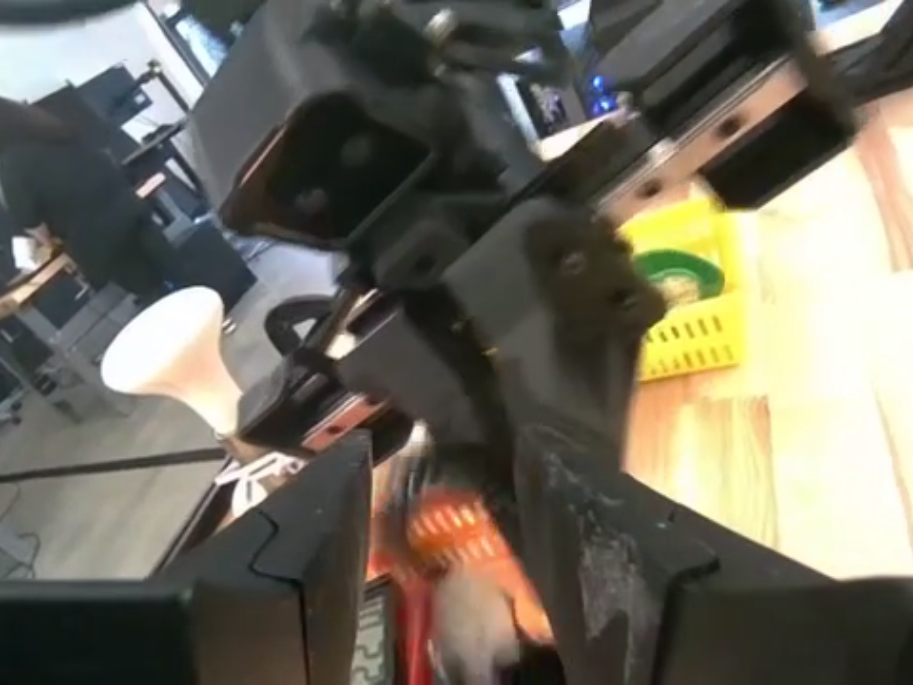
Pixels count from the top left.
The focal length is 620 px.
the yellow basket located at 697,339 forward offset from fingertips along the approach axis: 0.22 m
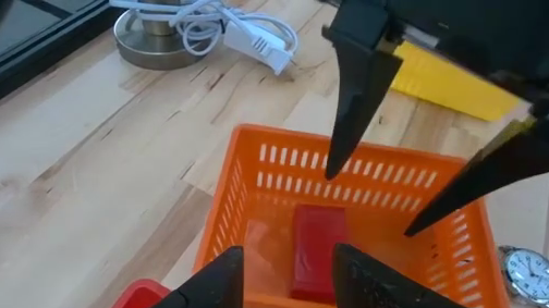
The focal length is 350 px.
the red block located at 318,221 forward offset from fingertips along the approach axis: 0.12 m
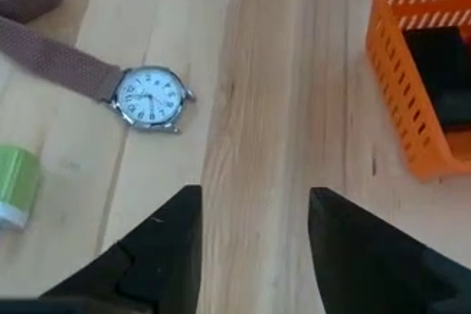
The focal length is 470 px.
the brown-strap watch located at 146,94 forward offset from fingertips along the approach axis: 0.16 m
